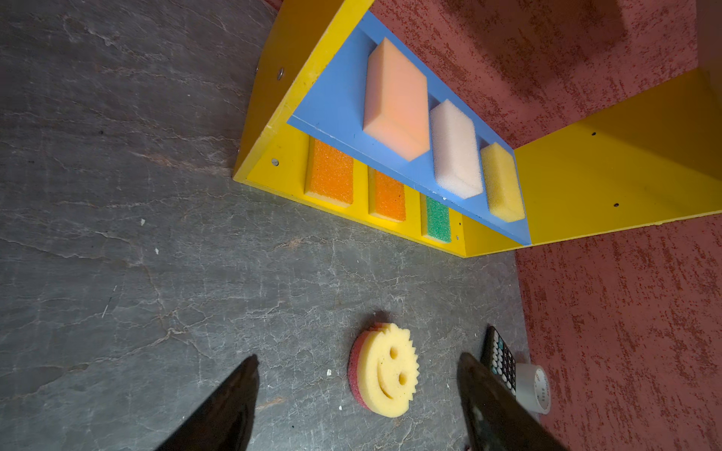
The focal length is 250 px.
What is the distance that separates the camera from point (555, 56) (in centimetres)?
47.8

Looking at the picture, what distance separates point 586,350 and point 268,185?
33.46 inches

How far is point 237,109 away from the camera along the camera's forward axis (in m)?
0.33

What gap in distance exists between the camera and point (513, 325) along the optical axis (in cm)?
67.0

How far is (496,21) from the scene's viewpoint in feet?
1.41

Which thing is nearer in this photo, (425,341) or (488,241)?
(425,341)

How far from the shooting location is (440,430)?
422mm

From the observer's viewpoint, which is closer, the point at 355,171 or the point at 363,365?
the point at 363,365

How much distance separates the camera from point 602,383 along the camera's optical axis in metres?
0.62

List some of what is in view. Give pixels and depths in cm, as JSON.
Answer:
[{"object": "round smiley sponge", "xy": [386, 374], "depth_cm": 33.5}]

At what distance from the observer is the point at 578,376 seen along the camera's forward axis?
0.65 meters

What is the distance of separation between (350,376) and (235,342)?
0.15 m

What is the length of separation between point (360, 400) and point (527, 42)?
2.018 ft

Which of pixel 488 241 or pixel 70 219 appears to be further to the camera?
pixel 488 241

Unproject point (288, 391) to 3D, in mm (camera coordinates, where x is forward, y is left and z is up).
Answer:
(291, 79, -179)

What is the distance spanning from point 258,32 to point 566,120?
27.46 inches

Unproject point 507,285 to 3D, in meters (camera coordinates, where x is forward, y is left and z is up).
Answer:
(0.704, -0.413, -0.160)

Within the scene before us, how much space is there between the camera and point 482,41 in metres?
0.46
